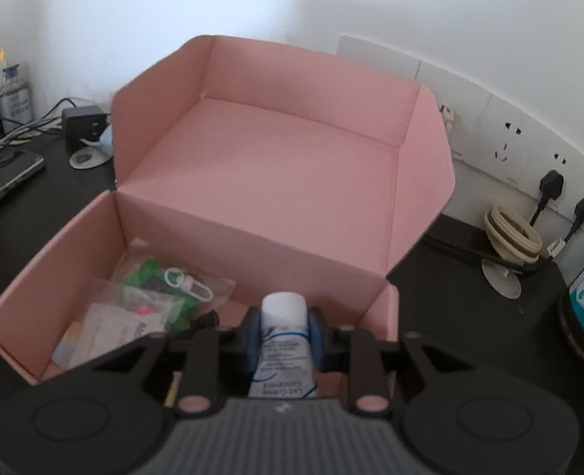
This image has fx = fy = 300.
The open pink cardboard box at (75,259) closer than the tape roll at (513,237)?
yes

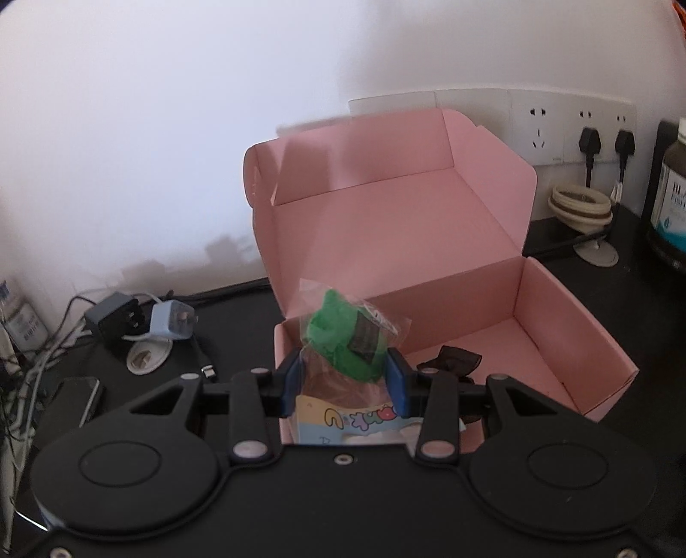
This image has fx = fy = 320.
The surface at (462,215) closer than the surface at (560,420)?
no

